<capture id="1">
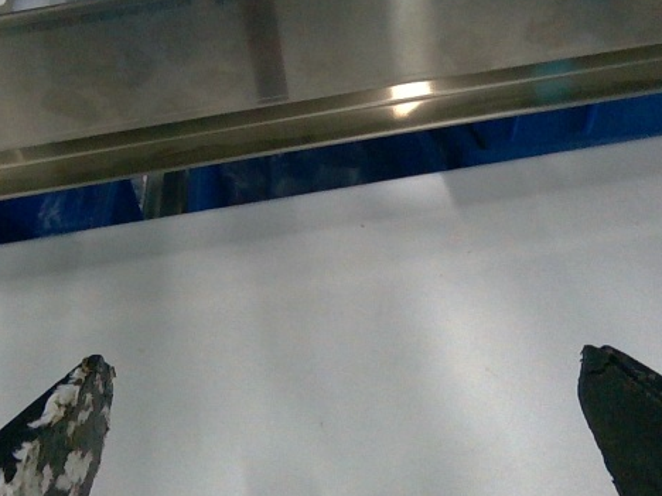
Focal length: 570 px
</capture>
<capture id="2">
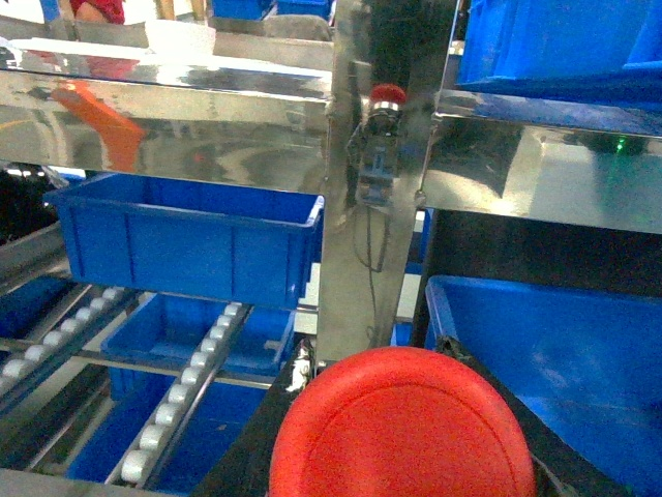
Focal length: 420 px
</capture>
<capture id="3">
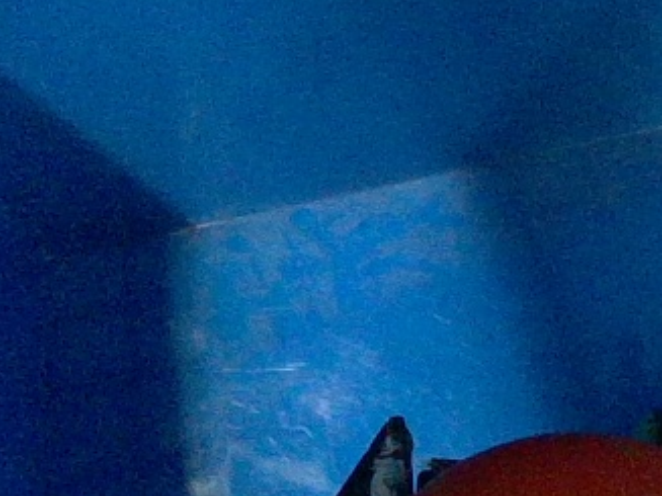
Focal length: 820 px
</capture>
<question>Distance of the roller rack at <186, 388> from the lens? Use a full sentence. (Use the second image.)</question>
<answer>The camera is separated from the roller rack at <186, 388> by 54.1 cm.</answer>
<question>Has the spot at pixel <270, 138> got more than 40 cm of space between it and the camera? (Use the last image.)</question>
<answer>no</answer>
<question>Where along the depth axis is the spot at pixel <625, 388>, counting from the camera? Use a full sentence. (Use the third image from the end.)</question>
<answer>Relative to the camera, the spot at pixel <625, 388> sits at a depth of 9.4 cm.</answer>
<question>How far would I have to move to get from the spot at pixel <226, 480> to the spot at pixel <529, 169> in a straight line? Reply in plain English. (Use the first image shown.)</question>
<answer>Straight-line distance, the spot at pixel <226, 480> to the spot at pixel <529, 169>: 28.5 cm.</answer>
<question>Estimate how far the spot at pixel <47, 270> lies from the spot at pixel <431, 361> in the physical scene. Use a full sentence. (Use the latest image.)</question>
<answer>The actual distance between the spot at pixel <431, 361> and the spot at pixel <47, 270> is close to 14.1 cm.</answer>
